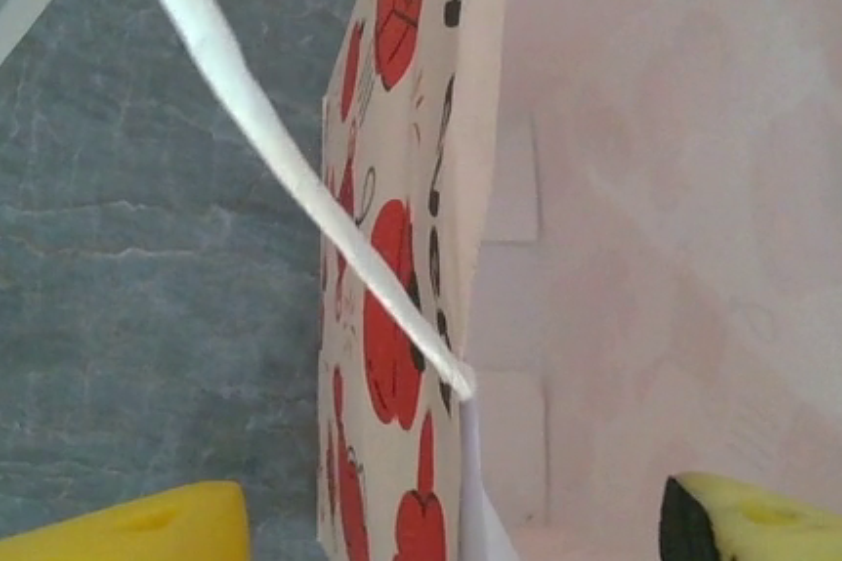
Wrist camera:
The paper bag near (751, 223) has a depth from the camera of 0.24 m.
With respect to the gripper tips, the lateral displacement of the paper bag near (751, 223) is 0.10 m right.
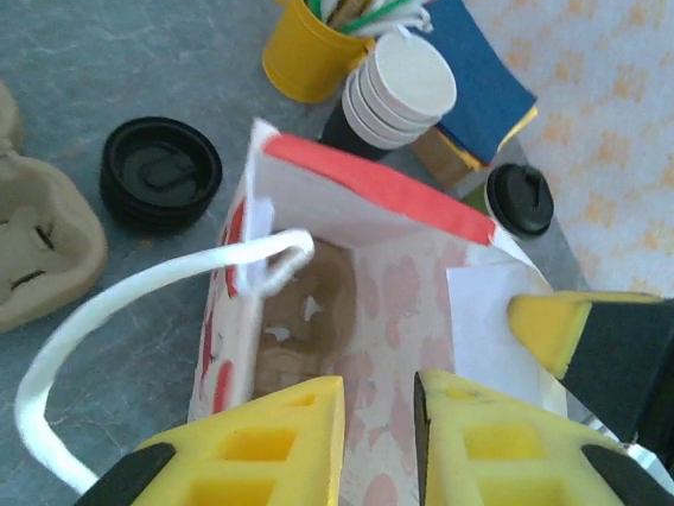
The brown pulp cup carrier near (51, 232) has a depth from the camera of 0.33 m.
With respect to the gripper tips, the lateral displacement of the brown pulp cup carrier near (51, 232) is 0.24 m left.
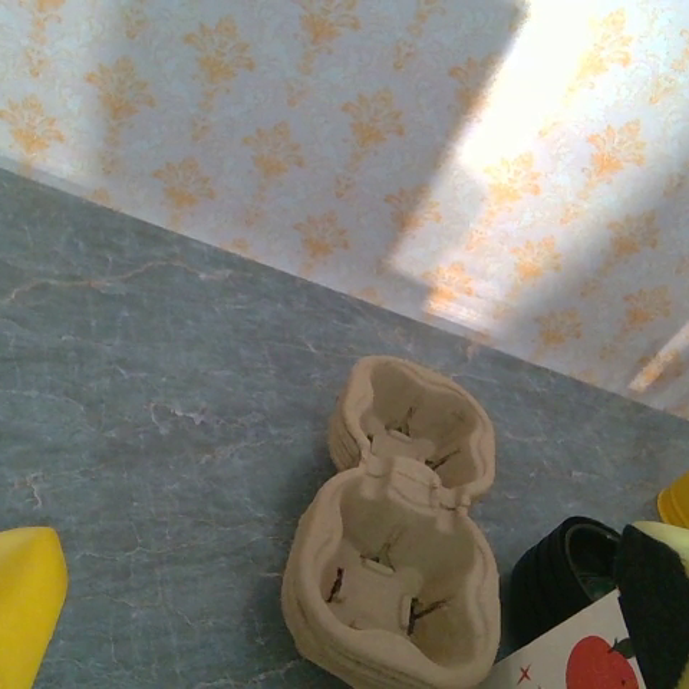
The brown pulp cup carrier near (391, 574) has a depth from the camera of 0.32 m.
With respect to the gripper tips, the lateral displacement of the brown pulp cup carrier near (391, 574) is 0.03 m right.
